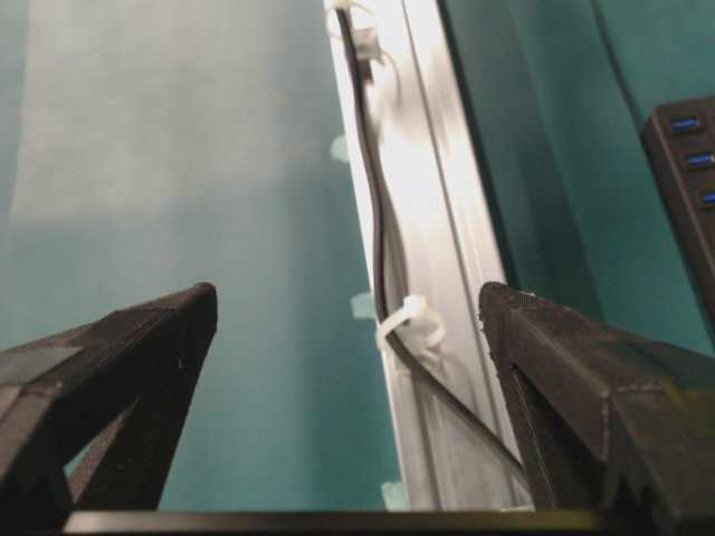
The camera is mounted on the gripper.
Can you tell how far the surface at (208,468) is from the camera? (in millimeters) 330
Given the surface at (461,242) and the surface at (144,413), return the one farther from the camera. surface at (461,242)
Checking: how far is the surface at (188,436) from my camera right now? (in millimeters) 337
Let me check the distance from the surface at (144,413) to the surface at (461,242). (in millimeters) 234
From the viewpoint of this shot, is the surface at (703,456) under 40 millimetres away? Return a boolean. False
